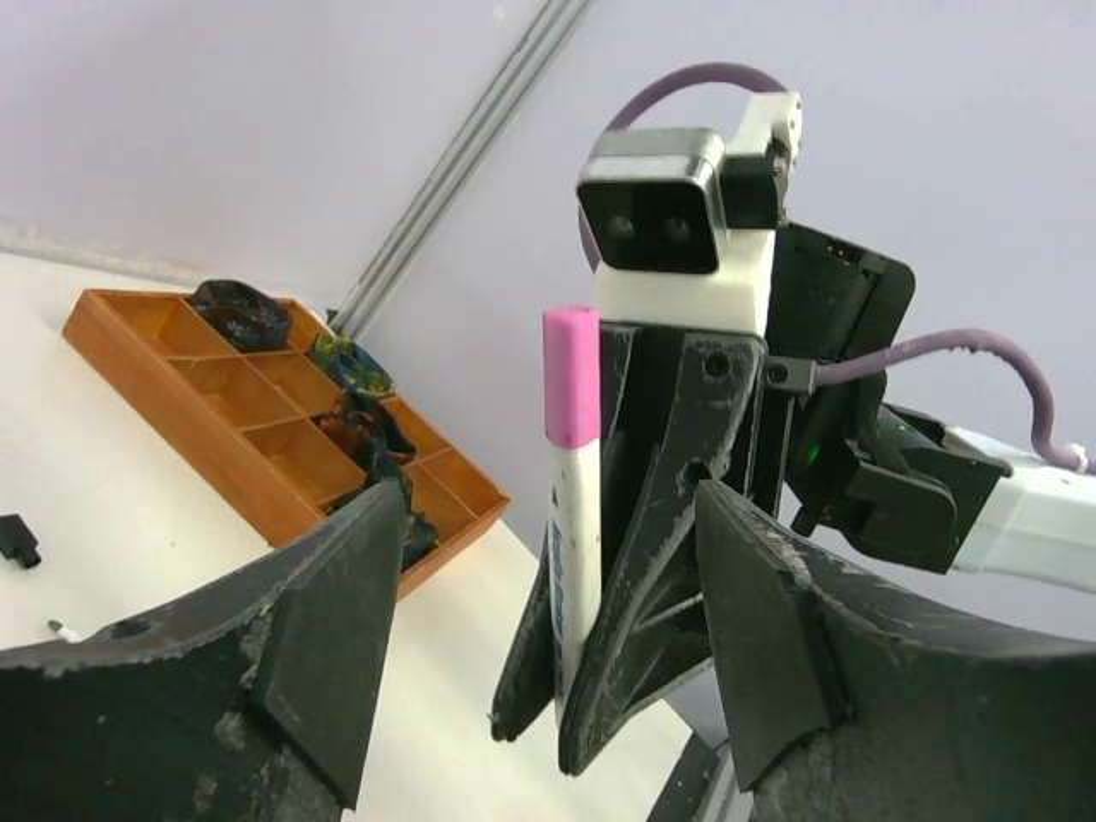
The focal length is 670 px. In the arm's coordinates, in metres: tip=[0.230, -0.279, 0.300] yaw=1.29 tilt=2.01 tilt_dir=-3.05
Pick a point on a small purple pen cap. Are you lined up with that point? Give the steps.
Small purple pen cap: pixel (572, 329)
Going straight down, the gripper lands at: (547, 495)
Offset right in the image ≈ -0.018 m, ignoring height (the point only appears right of the landing spot because of the viewpoint)
Offset up in the image ≈ 0.001 m
Image right, in the arm's axes = (cos(yaw), sin(yaw)) = (cos(1.29), sin(1.29)) = (0.277, 0.961)
Image up, in the arm's axes = (-sin(yaw), cos(yaw)) = (-0.961, 0.277)
Move = offset right × image right + offset up × image up = -0.018 × (0.277, 0.961) + 0.001 × (-0.961, 0.277) = (-0.006, -0.017) m
Target = tip + move = (0.230, -0.279) + (-0.006, -0.017) = (0.224, -0.296) m
Length of the move = √((-0.006)² + (-0.017)²) = 0.018 m
Lined up (within 0.02 m)? 0.018 < 0.02, so yes
